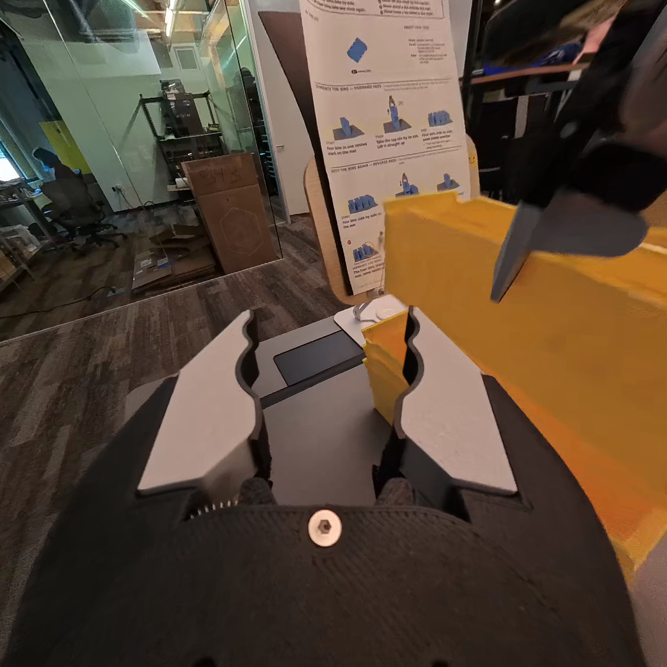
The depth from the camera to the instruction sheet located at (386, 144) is 43.7 cm.
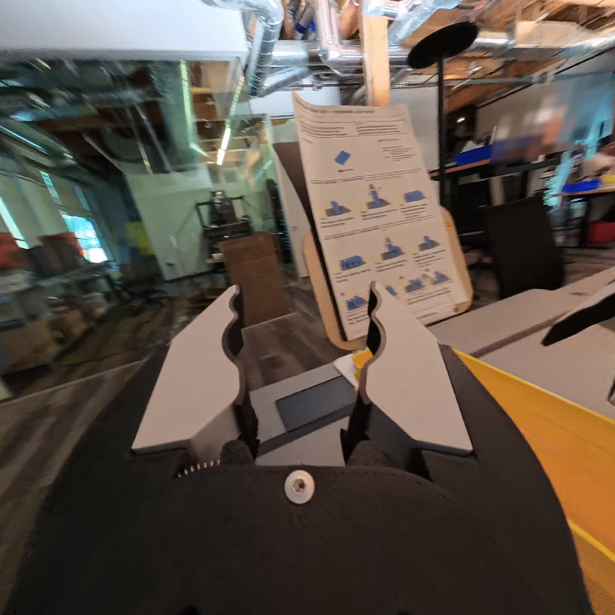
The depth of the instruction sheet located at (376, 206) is 49.7 cm.
